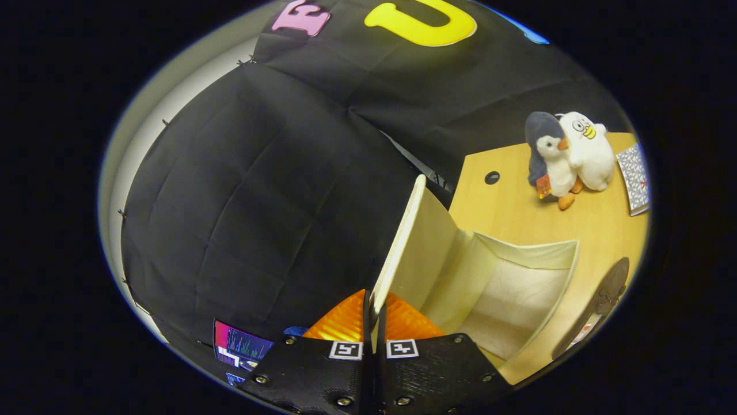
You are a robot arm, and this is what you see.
Does the table @ (506, 213) or the spot at pixel (297, 181) sit farther from the camera? Looks like the spot at pixel (297, 181).
How far does the spot at pixel (326, 291) lie from the point of view of this shot? Estimated at 817 mm.
From the camera, how far is the spot at pixel (349, 95)? The depth is 712 mm.
I'd like the distance from the camera to the spot at pixel (502, 161). Approximately 515 mm.
So how far away from us is the spot at pixel (306, 205) in this picture? It's 766 mm away.
How far is the spot at pixel (234, 146) from where the picture was taken? 601 mm.
